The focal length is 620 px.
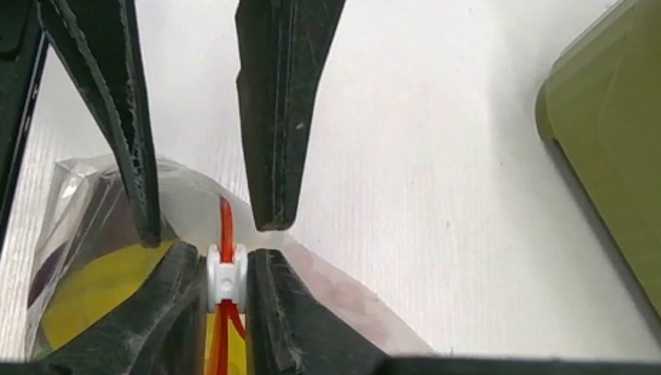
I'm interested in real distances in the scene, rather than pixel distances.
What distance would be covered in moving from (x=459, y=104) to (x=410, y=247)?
12.6 cm

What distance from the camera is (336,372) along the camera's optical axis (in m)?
0.08

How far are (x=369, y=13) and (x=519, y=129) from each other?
0.487 ft

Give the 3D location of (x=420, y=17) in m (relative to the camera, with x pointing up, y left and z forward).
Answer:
(0.138, -0.072, 0.515)

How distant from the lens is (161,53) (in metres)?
0.44

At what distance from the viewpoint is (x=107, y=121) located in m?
0.14

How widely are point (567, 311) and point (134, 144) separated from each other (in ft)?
1.32

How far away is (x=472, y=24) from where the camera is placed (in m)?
0.53

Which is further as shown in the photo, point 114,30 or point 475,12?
point 475,12

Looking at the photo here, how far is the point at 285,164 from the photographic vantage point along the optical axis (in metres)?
0.15

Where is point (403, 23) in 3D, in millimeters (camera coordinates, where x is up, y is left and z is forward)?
(132, -57, 508)

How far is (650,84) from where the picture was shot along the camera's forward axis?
0.39 metres

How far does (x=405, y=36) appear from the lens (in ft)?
1.66

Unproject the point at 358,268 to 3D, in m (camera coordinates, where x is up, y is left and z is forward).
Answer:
(-0.056, -0.018, 0.431)

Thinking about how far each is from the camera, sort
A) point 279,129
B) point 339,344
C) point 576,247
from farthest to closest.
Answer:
point 576,247, point 279,129, point 339,344

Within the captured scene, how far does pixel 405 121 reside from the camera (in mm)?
479

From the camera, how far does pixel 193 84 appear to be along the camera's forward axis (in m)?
0.44

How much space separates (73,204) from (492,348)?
299 millimetres

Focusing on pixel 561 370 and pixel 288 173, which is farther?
pixel 288 173

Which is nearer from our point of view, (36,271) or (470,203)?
(36,271)

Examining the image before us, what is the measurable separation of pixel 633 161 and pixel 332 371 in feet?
1.31

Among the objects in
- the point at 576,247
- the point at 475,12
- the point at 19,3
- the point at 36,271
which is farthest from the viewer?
the point at 475,12

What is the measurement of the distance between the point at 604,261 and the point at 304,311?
44.0 cm
